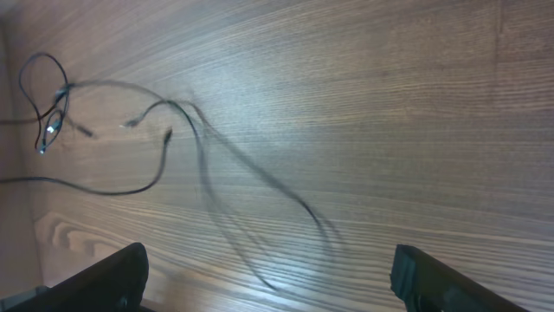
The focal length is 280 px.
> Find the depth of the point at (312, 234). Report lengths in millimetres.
The depth is 372 mm.
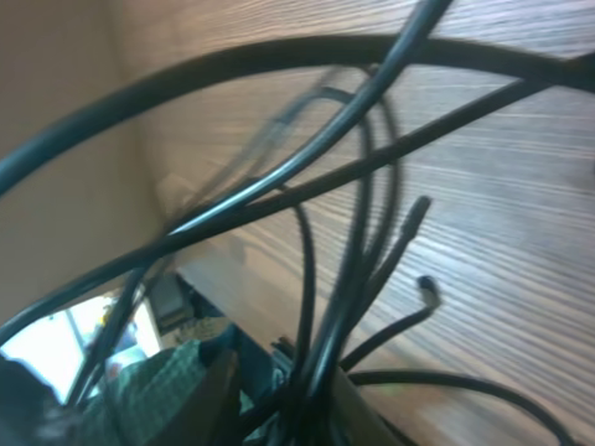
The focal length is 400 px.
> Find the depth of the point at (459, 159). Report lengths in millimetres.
The depth is 245 mm.
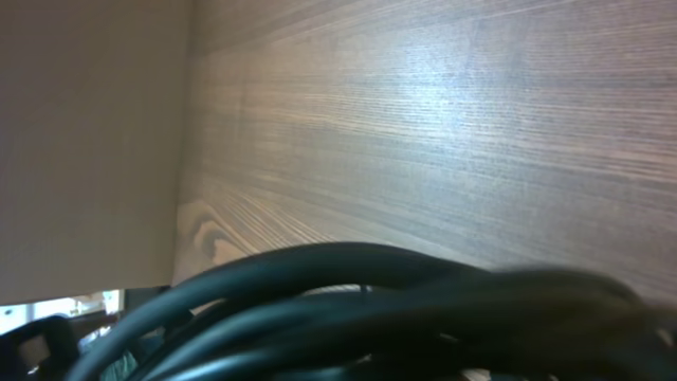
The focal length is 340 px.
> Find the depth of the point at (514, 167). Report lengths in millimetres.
The depth is 248 mm.
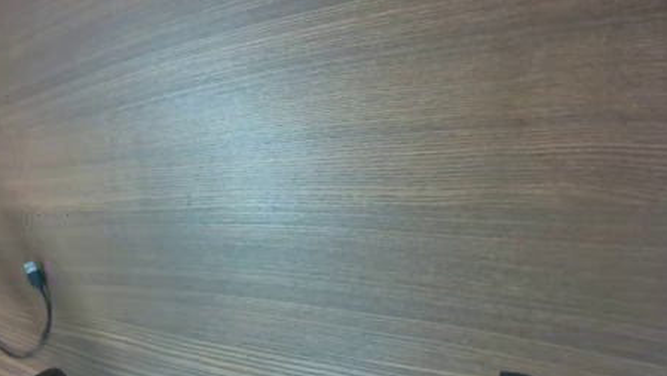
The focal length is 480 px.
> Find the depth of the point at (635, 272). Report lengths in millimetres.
The depth is 296 mm.
